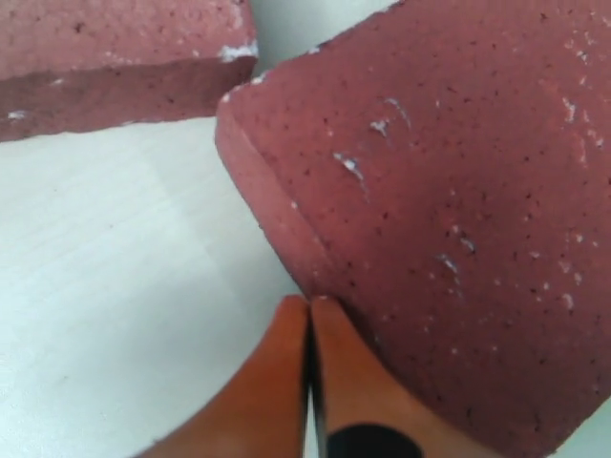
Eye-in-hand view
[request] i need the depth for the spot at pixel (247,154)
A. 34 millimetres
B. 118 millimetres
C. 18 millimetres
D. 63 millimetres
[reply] B
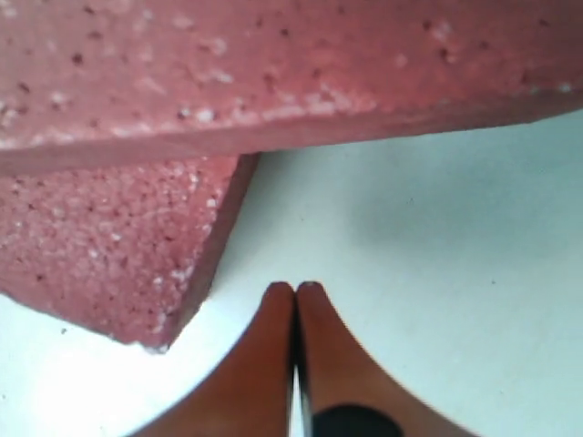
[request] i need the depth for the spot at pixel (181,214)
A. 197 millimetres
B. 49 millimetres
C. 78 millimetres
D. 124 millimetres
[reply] D
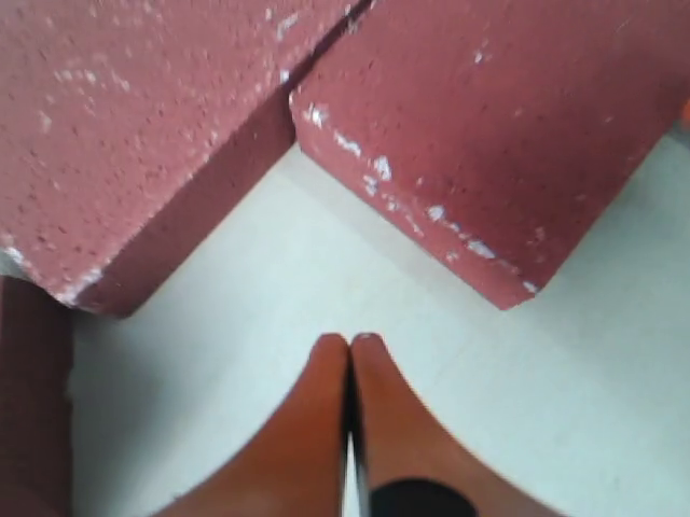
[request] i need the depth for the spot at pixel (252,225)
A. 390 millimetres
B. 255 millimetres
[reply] B
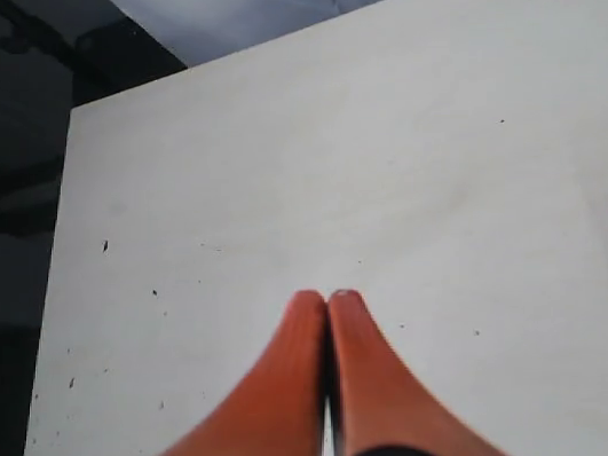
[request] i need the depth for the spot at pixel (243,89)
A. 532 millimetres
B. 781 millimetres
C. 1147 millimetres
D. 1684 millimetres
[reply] A
